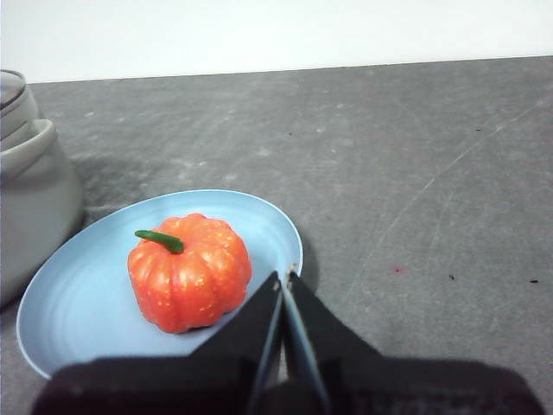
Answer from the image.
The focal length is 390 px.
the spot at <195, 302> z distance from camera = 23.5 cm
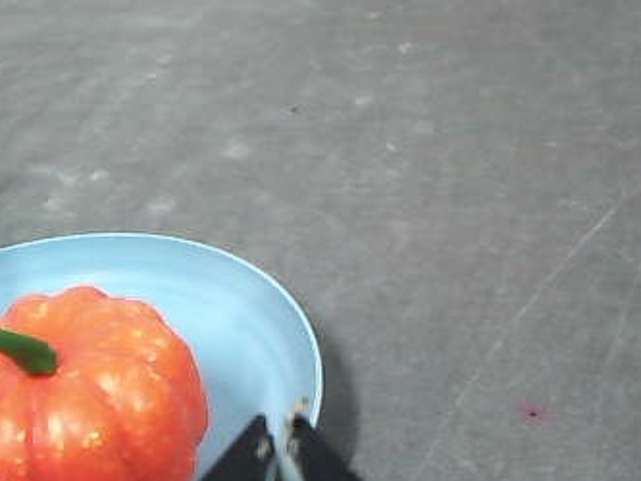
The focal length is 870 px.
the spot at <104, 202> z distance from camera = 43.7 cm
